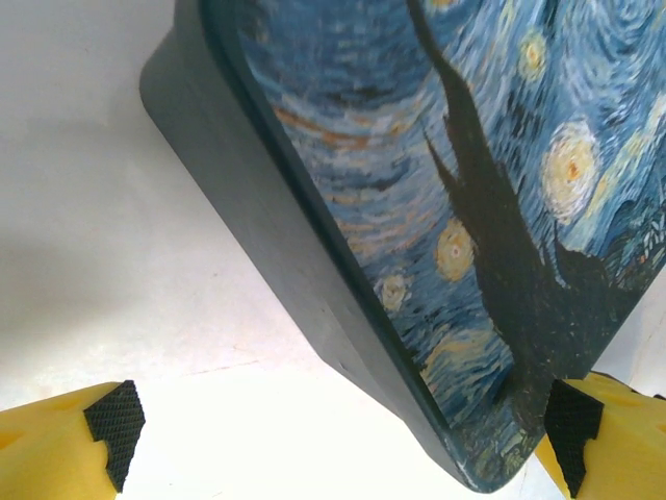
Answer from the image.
From where the picture was taken, the spot at (565, 394) is about 0.086 m away.
From where the picture was taken, the spot at (241, 323) is about 0.137 m away.
From where the picture was taken, the spot at (547, 343) is about 0.101 m away.
From where the picture was taken, the spot at (596, 186) is about 0.100 m away.
